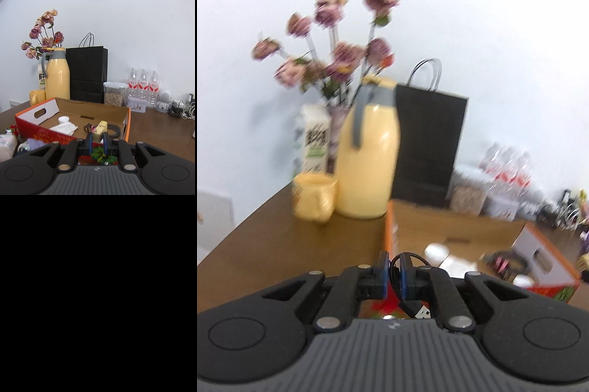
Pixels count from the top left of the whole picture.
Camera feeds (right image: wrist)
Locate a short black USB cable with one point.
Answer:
(412, 304)

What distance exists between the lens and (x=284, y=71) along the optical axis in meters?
0.405

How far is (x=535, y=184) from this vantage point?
27.50 inches

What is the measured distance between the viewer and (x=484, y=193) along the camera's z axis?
614 millimetres

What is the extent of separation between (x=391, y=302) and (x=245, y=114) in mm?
805

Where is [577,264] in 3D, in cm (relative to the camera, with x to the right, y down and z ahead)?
(49.8, 18.2, 43.4)

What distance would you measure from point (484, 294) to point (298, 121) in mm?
573

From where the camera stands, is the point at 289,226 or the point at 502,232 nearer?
the point at 289,226

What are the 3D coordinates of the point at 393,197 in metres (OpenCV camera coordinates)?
(0.000, 0.004, 0.641)

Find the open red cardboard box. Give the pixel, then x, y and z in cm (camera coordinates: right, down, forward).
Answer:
[547, 271], at (30.4, 14.7, 34.7)

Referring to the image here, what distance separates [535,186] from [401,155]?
49.8cm

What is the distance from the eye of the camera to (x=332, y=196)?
0.463 metres

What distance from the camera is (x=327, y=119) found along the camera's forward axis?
537mm

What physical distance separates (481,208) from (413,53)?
1.714ft

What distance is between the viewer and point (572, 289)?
25.6 cm

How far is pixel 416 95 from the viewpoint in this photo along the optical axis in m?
0.559

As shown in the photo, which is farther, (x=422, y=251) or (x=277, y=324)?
(x=422, y=251)

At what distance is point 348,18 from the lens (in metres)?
0.557

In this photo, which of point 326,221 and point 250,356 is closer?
point 250,356
